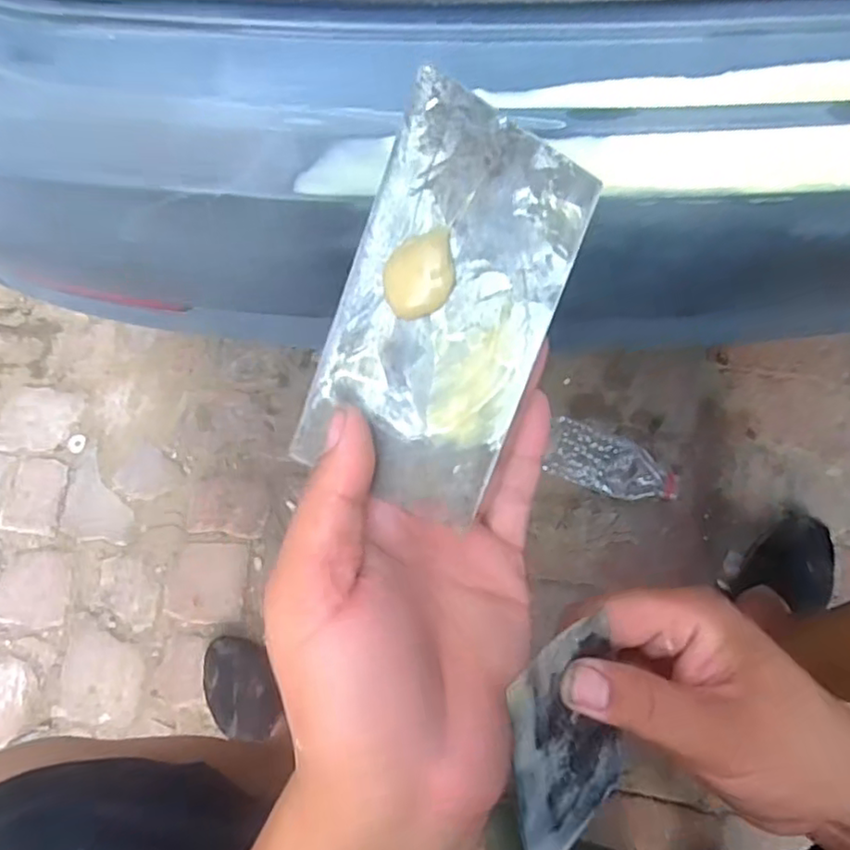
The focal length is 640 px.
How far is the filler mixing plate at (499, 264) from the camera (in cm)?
22.0
